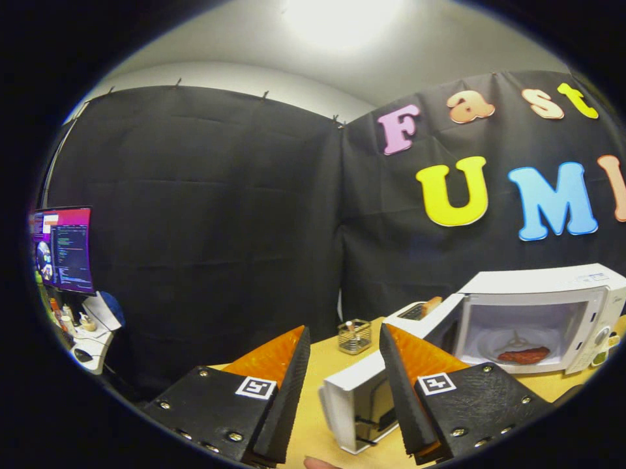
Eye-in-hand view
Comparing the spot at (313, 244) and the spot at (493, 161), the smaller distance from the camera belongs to the spot at (493, 161).
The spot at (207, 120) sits 0.816 meters from the camera.
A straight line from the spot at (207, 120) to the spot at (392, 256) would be 1.184 meters long.
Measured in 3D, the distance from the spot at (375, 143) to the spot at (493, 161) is 0.669 meters.
